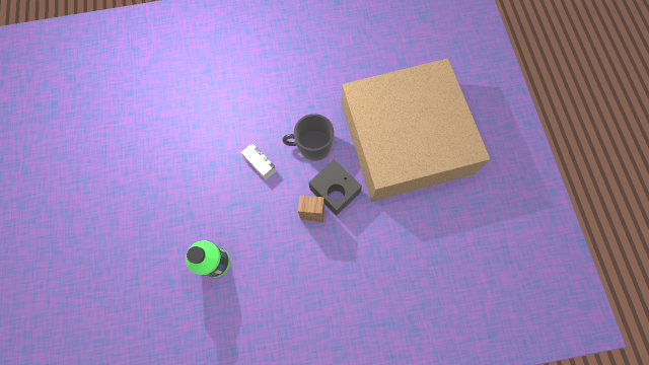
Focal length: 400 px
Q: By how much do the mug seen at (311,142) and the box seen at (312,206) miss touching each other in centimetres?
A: 10.0 centimeters
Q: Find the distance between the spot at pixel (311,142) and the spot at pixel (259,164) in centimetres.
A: 13.2 centimeters
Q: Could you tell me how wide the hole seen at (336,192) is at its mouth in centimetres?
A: 3.7 centimeters
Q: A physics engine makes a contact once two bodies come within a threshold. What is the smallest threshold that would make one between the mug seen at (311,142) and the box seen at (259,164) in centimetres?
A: 4.9 centimeters
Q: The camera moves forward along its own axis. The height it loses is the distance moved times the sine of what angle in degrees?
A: 73 degrees
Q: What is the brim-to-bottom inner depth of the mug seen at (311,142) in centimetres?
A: 6.8 centimeters
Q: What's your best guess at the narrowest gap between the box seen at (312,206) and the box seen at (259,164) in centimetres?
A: 9.8 centimeters
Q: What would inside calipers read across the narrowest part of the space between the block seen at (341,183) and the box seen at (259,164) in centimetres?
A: 8.6 centimeters
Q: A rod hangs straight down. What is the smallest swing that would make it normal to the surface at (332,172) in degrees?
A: 0 degrees
